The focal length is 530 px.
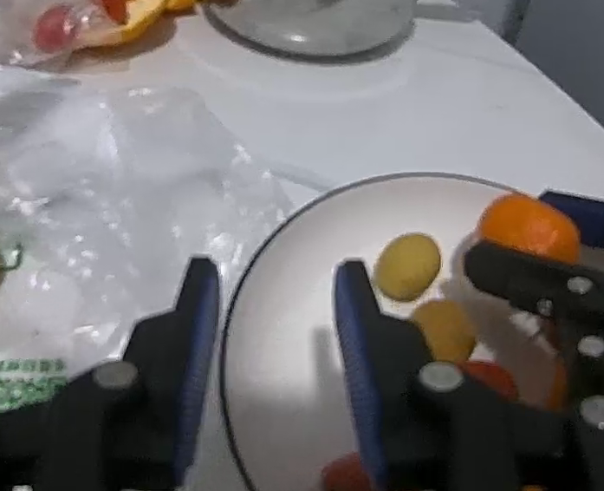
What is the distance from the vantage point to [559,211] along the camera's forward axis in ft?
0.611

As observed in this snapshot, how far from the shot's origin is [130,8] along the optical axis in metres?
0.301

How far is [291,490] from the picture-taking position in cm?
13.7

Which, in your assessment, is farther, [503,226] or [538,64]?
[538,64]

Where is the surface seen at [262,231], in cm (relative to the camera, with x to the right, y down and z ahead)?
(-1.5, -0.5, 20.4)

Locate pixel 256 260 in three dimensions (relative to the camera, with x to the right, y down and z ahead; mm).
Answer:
(-15, 5, 174)

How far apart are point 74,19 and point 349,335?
25.5cm

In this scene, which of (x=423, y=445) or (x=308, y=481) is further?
(x=308, y=481)

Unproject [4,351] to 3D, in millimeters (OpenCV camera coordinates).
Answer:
(-105, 43, 168)

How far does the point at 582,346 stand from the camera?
115 millimetres

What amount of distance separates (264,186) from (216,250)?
0.106 ft

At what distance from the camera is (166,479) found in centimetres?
7.4

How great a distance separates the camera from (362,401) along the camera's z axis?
0.280 feet

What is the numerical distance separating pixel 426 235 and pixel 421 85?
14.8 cm

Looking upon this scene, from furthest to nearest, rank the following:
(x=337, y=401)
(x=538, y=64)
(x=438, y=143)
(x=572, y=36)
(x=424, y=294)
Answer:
(x=538, y=64)
(x=572, y=36)
(x=438, y=143)
(x=424, y=294)
(x=337, y=401)

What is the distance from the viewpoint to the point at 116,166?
0.541ft

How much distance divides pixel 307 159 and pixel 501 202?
0.362ft

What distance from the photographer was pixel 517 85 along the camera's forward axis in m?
0.349

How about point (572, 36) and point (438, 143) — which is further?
point (572, 36)

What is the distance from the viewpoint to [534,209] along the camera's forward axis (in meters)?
0.173

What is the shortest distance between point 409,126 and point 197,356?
0.764 feet

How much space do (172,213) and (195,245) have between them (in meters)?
0.016

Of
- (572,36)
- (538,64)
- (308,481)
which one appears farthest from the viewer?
(538,64)
